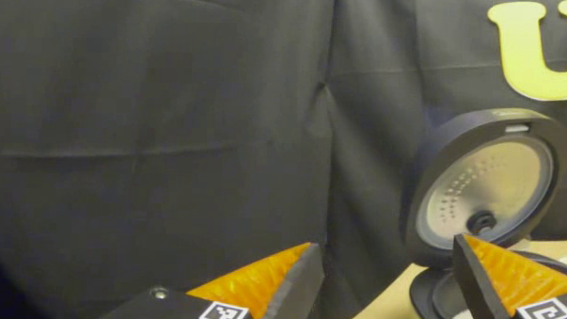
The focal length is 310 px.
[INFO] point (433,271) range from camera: 40.3 cm
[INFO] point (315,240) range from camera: 99.0 cm
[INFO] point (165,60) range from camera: 65.3 cm
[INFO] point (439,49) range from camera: 75.1 cm
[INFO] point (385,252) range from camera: 102.6 cm
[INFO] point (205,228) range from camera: 74.8 cm
